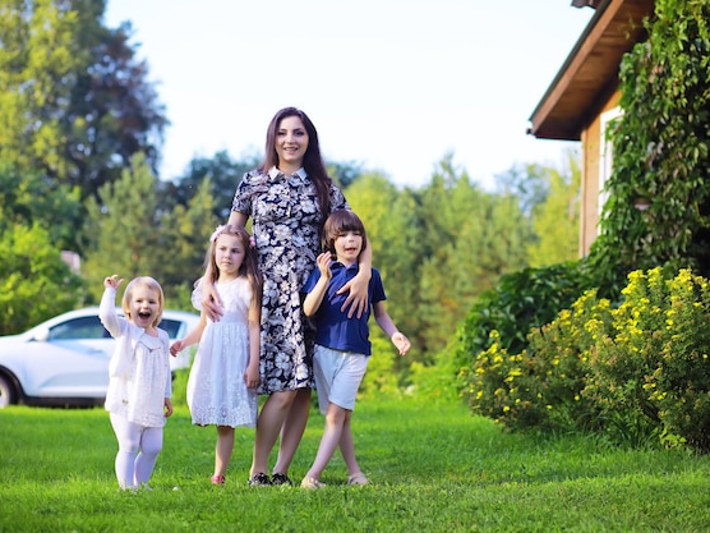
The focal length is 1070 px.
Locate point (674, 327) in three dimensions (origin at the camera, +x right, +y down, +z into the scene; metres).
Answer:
(2.28, 0.44, 7.61)

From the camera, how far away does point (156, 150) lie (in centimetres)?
4295

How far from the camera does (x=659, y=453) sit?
7.55 meters

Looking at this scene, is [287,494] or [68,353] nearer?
[287,494]

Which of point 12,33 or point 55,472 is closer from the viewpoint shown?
point 55,472

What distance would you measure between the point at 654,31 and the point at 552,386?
3.89 metres

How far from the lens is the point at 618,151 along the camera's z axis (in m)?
11.0

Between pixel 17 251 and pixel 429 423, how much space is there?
12.6 metres

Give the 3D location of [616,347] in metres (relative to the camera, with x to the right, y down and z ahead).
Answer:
(1.92, 0.59, 7.84)

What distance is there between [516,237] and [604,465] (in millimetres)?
17735

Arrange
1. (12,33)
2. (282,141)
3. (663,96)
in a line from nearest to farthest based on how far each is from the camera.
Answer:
(282,141) → (663,96) → (12,33)

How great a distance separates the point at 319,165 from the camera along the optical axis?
22.4 feet

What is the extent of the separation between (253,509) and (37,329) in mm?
11747

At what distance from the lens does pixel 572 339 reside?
349 inches

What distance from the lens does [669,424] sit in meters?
7.56

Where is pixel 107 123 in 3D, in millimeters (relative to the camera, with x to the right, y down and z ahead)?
(-9469, -5481, 40949)

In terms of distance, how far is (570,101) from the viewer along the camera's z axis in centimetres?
1334

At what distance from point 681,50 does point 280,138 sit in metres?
5.11

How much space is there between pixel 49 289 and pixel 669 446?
53.1ft

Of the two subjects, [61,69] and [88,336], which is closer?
[88,336]

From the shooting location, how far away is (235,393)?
20.8ft

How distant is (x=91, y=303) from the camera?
2671cm

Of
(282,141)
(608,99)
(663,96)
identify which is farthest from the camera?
(608,99)
